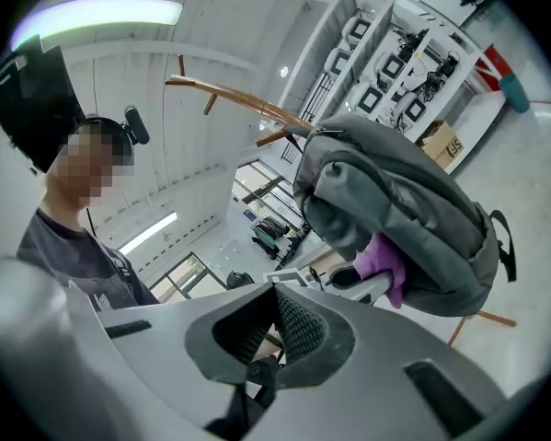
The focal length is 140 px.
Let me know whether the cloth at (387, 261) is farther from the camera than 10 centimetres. yes
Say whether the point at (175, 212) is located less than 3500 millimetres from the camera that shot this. yes
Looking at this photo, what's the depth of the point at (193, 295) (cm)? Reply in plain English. Along the camera's viewing axis, the point at (193, 295) is 299.1 centimetres out.
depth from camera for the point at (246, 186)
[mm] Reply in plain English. The estimated depth of the point at (246, 186) from the camera is 5702 millimetres.
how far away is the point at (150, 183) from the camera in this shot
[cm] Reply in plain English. The point at (150, 183) appears at a camera distance of 158.3 centimetres.
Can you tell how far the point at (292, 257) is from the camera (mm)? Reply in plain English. The depth of the point at (292, 257) is 3961 millimetres.
